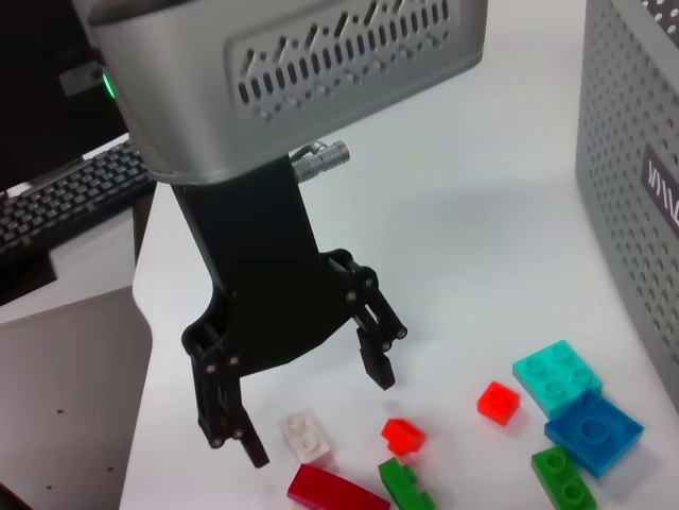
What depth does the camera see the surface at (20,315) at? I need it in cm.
73.8 centimetres.

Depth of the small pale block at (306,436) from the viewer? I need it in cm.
33.6 centimetres.

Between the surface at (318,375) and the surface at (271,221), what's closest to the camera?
The surface at (271,221).

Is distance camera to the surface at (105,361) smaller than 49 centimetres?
No.

